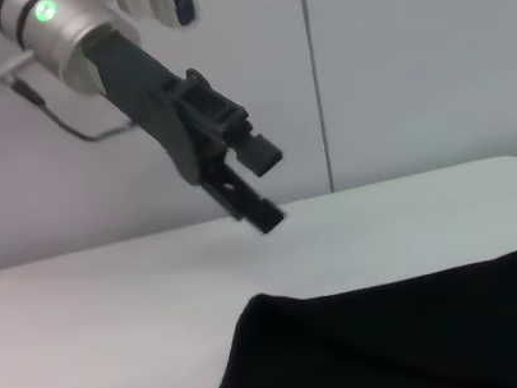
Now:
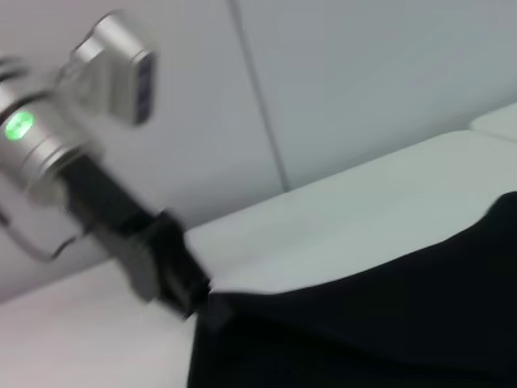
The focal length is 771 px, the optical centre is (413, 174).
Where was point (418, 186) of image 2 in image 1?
[466, 204]
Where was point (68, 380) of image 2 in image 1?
[106, 345]
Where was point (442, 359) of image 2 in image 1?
[487, 376]
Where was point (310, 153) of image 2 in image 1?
[360, 158]
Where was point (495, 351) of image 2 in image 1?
out of view
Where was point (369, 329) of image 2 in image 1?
[413, 337]
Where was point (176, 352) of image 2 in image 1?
[216, 333]
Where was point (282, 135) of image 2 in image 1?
[336, 136]
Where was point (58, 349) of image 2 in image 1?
[97, 313]
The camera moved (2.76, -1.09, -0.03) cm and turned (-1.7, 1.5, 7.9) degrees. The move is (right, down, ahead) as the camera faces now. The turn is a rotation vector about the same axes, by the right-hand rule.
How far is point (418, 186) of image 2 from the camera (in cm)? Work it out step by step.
Same point in image 1: (466, 204)
Lens distortion: small
Without the rotation = (466, 204) rotated by (1.7, -1.5, -7.9) degrees = (448, 175)
Parallax in x = 448 − 418 = 30 px
Pixels from centre = 448 − 413 = 35 px
Depth = (focal length × move right − pixels from centre × move ahead) / parallax = (771 × 2.76 − 35 × (-0.03)) / 30 = (2127.96 − (-1.05)) / 30 = 2129.01 / 30 = 71.0 cm
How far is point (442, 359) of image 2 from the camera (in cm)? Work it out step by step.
Same point in image 1: (487, 376)
Lens distortion: small
Without the rotation = (487, 376) rotated by (1.7, -1.5, -7.9) degrees = (491, 341)
Parallax in x = 491 − 442 = 49 px
Pixels from centre = 491 − 413 = 78 px
Depth = (focal length × move right − pixels from centre × move ahead) / parallax = (771 × 2.76 − 78 × (-0.03)) / 49 = (2127.96 − (-2.34)) / 49 = 2130.3 / 49 = 43.5 cm
